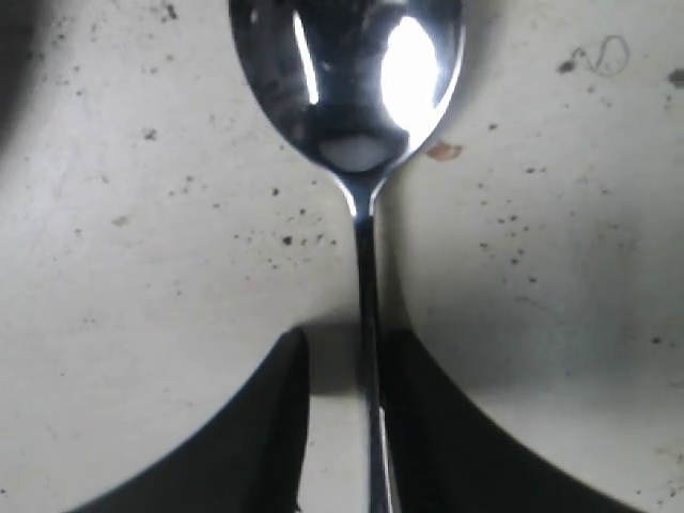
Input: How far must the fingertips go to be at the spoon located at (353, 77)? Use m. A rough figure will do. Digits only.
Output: 0.07
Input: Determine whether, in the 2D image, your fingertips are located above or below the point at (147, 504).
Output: above
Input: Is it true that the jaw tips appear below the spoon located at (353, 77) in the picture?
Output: yes
